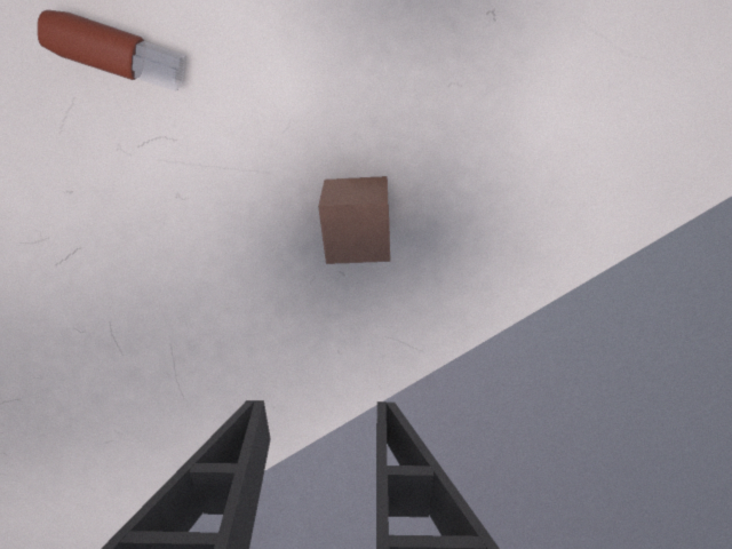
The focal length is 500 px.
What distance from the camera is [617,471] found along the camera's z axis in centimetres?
133.6

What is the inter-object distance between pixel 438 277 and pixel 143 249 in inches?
5.46

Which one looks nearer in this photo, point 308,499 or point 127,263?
point 127,263

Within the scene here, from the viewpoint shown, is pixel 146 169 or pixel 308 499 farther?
pixel 308 499

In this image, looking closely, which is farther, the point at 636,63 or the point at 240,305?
the point at 240,305

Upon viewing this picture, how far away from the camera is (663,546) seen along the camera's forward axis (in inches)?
61.01

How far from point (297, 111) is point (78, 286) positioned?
0.144 m

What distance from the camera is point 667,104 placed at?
18.8 centimetres

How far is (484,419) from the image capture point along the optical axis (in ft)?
4.023

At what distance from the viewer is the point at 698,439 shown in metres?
1.251

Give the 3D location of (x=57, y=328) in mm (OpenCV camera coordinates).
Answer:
(-162, 29, 261)

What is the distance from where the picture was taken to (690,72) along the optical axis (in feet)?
0.594

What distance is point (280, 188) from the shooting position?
21.2 centimetres

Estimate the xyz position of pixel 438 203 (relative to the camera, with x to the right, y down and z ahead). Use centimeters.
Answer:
(3.1, -3.1, 21.4)

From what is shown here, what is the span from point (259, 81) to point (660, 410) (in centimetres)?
131.3

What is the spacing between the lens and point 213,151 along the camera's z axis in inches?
7.99

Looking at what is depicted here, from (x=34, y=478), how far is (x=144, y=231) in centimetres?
23.4
